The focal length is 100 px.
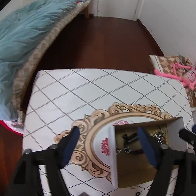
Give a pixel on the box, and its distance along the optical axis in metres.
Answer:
[112, 153], 0.141 metres

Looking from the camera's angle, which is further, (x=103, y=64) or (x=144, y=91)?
(x=103, y=64)

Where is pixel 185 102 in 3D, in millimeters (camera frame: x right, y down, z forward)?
(325, 13, 259)

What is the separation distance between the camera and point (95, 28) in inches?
50.00

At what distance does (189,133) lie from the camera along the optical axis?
0.098m

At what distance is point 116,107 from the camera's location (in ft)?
0.826

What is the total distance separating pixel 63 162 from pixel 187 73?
2.847 ft

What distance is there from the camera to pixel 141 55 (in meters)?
1.016

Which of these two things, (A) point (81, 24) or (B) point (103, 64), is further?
(A) point (81, 24)

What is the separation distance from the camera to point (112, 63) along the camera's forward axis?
3.034 ft

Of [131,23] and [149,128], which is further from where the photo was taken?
[131,23]

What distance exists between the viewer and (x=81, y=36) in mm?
1152

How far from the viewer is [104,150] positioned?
8.10 inches

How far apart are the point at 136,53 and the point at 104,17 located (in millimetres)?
1328

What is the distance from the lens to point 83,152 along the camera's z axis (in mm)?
203

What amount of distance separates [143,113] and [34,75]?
1.710 ft

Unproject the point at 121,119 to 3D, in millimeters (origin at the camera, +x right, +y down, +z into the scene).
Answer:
(57, 55, 238)

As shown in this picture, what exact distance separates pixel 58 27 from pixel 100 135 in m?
0.718
